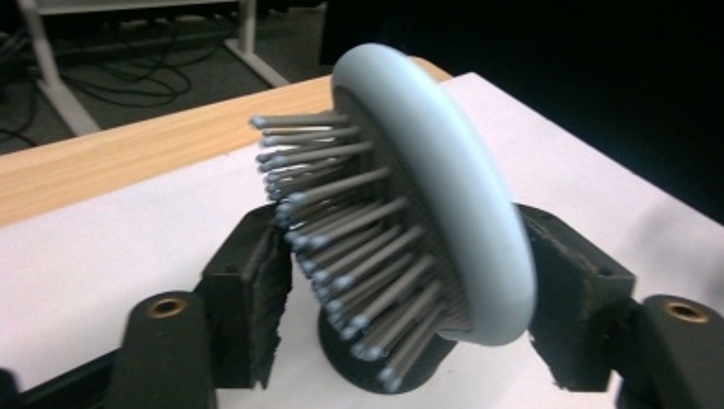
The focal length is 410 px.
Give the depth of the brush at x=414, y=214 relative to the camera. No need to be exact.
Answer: From the lens, the brush at x=414, y=214 is about 0.08m away.
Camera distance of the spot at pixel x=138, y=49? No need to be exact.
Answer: The photo places the spot at pixel x=138, y=49 at a depth of 1.66m.
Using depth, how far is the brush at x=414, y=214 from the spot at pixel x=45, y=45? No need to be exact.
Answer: The segment joining the brush at x=414, y=214 and the spot at pixel x=45, y=45 has a length of 1.62m.
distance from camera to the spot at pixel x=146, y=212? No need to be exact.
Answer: From where the picture was taken, the spot at pixel x=146, y=212 is about 0.28m away.
